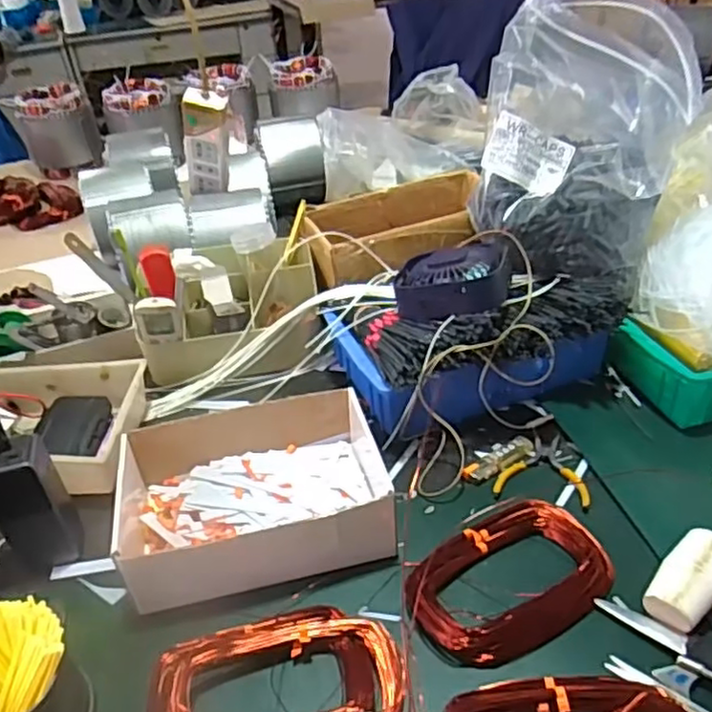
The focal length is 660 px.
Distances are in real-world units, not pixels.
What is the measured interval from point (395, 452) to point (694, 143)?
0.556m

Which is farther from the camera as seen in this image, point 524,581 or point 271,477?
point 271,477

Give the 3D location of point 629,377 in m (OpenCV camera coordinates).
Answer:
(0.330, 0.028, 0.802)

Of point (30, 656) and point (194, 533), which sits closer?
point (30, 656)

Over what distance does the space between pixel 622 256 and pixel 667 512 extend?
11.86 inches

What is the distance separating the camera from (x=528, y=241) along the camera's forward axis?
2.515 feet

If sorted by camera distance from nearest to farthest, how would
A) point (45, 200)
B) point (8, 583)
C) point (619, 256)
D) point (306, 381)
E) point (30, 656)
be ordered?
point (30, 656)
point (8, 583)
point (619, 256)
point (306, 381)
point (45, 200)

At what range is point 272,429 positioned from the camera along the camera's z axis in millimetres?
710

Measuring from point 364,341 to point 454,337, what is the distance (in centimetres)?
11.6

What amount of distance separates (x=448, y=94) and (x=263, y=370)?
871 millimetres

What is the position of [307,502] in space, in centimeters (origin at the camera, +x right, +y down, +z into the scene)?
(-4.8, 14.5, 64.5)

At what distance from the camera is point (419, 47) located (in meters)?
2.379

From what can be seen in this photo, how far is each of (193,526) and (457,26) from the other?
2237 millimetres

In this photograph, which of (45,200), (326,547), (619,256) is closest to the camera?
(326,547)

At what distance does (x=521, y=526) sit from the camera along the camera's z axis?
0.607 metres

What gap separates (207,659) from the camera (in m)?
0.503

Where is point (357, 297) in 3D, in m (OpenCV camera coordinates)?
(0.002, -0.068, 0.809)

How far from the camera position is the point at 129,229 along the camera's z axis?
0.958 metres

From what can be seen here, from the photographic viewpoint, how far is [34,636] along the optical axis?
1.534 feet

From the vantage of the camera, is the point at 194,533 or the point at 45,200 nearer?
the point at 194,533

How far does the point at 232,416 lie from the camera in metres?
0.696

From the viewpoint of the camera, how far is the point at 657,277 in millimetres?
754

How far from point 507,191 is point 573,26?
0.169 m
